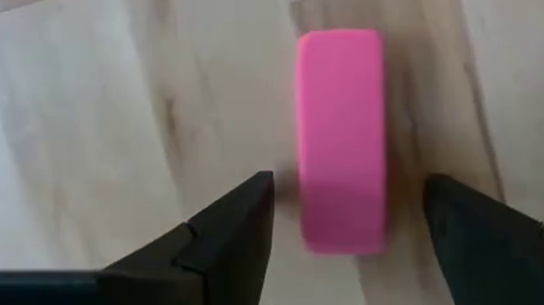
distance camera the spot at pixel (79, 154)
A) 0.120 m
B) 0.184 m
A)
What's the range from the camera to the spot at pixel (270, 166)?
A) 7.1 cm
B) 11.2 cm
B)
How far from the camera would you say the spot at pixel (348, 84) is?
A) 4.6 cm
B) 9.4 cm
B)
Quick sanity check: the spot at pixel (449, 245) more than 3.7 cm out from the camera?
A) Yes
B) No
A)
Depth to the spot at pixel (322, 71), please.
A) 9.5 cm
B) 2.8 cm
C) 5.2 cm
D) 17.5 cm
A)
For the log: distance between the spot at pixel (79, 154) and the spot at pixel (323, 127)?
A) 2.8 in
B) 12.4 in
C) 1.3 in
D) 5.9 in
A)
